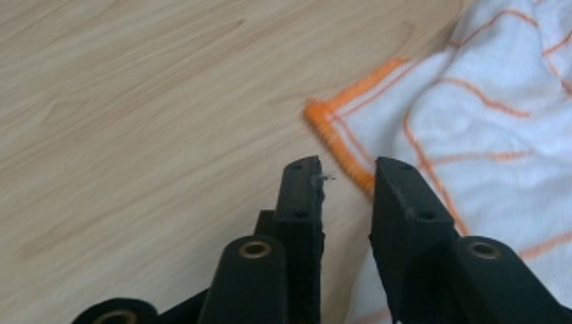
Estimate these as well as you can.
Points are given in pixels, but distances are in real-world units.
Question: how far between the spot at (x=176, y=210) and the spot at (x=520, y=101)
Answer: 15.9 cm

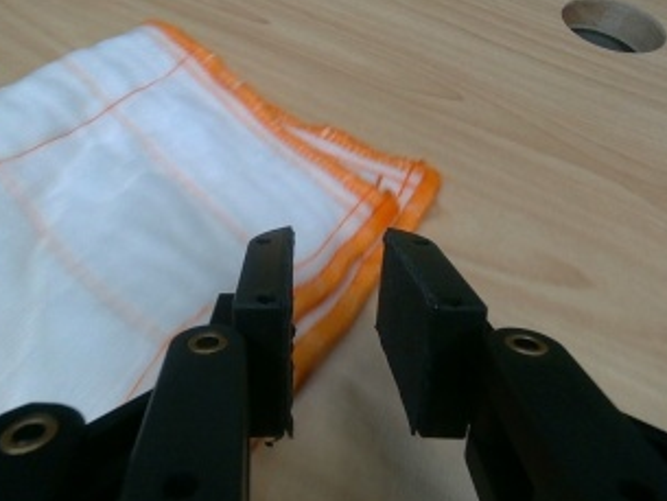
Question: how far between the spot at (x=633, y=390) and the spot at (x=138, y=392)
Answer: 13.1 cm

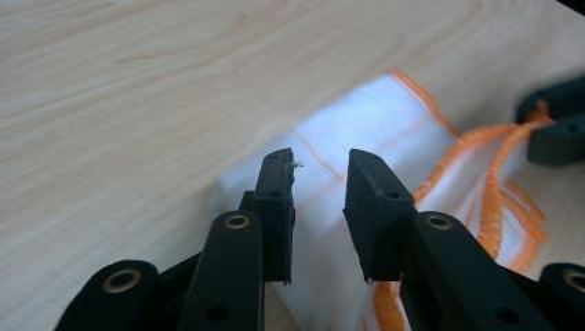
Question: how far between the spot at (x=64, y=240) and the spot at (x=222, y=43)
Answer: 15.4 cm

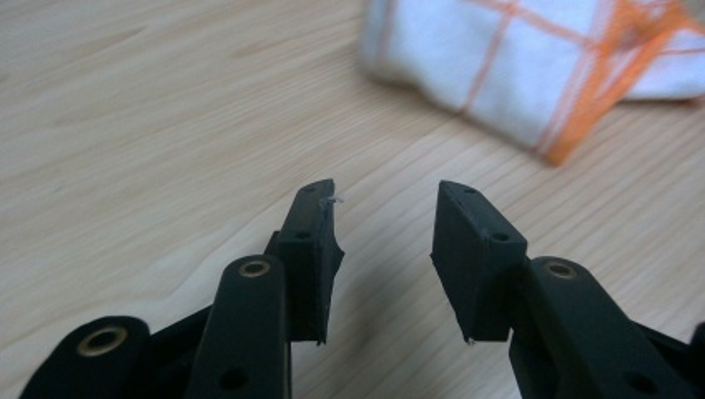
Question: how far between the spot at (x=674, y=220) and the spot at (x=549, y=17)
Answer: 9.2 cm

